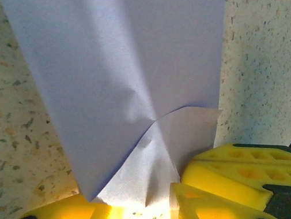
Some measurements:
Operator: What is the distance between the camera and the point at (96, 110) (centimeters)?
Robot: 7.8
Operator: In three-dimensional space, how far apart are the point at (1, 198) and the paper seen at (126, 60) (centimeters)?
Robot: 6.0
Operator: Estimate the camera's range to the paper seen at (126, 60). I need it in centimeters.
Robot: 8.1
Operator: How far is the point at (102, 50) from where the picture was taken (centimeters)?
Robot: 7.4
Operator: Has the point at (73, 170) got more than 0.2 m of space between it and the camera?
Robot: No.
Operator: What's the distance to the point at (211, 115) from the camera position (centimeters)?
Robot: 12.6
